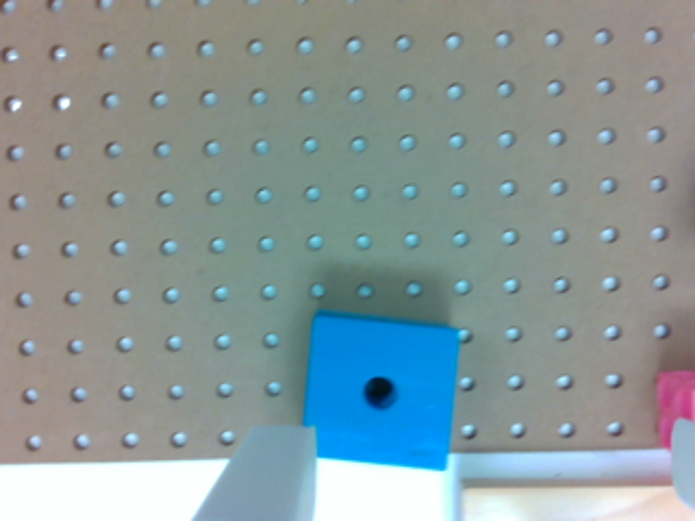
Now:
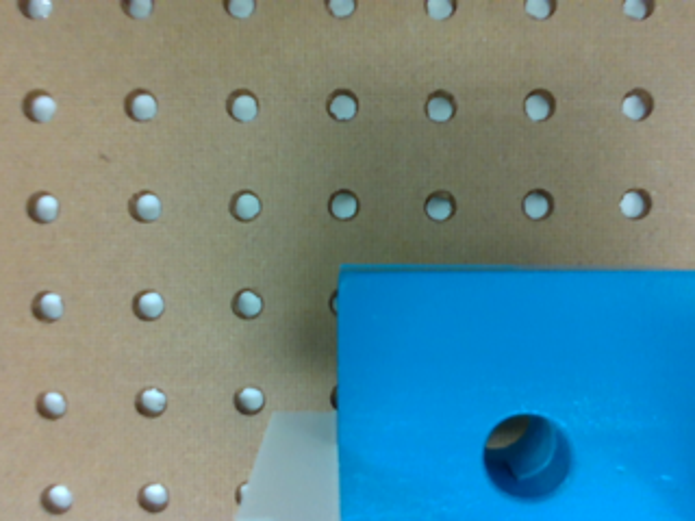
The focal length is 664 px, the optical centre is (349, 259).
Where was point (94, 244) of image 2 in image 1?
[194, 313]
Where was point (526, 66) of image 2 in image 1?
[404, 221]
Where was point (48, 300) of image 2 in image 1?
[172, 341]
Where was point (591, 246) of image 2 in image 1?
[441, 308]
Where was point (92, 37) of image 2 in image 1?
[192, 214]
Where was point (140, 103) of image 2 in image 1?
[215, 243]
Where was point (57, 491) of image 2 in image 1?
[177, 436]
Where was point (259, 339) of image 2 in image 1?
[276, 358]
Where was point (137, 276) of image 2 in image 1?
[215, 328]
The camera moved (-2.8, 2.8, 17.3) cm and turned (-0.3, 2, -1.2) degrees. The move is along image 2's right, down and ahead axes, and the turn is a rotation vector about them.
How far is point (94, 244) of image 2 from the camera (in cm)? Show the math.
Match in image 1: (194, 313)
Lens distortion: small
Without the rotation = (194, 313) rotated by (0.3, -2, 1.2) degrees = (168, 306)
Parallax in x = 168 - 94 = 74 px
Pixels from centre = 168 - 349 = -181 px
Depth = (focal length * move right - pixels from centre * move ahead) / parallax = (664 * (-2.8) - (-181) * 17.3) / 74 = (-1859.2 - (-3131.3)) / 74 = 1272.1 / 74 = 17.2 cm
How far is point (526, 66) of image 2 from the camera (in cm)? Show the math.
Match in image 1: (404, 221)
Lens distortion: small
Without the rotation = (404, 221) rotated by (0.3, -2, 1.2) degrees = (382, 219)
Parallax in y = 219 - 66 = 153 px
Pixels from centre = 219 - 259 = -40 px
Depth = (focal length * move down - pixels from centre * move ahead) / parallax = (664 * 2.8 - (-40) * 17.3) / 153 = (1859.2 - (-692)) / 153 = 2551.2 / 153 = 16.7 cm
